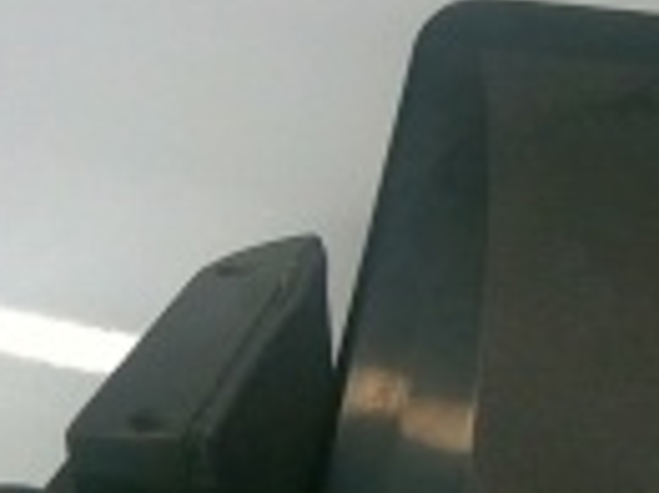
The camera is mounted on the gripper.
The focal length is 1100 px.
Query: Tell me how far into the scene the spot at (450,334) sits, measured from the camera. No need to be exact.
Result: 83 millimeters
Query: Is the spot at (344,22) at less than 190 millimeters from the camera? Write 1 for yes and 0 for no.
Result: 1
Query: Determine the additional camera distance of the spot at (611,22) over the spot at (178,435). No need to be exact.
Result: 22 millimeters
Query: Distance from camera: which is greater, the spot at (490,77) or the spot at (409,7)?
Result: the spot at (409,7)
